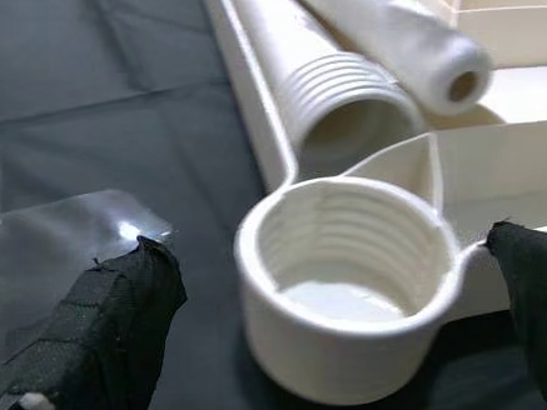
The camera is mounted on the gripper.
1. Distance from camera: which is greater, the empty threaded corner socket @ (347, 285) or the spot at (5, 198)?
The spot at (5, 198)
2. Let me know the depth of the spot at (333, 29). Roughly is fine.
About 24cm
3. In terms of depth, which comes first from the camera: the spot at (322, 280) or the spot at (119, 306)?
The spot at (119, 306)
4. How far is it from the spot at (333, 29) over to the empty threaded corner socket @ (347, 285)? Roughly is fine.
About 14cm
5. Please give distance of the spot at (119, 306) from the spot at (245, 333). Roughly is fine.
About 7cm
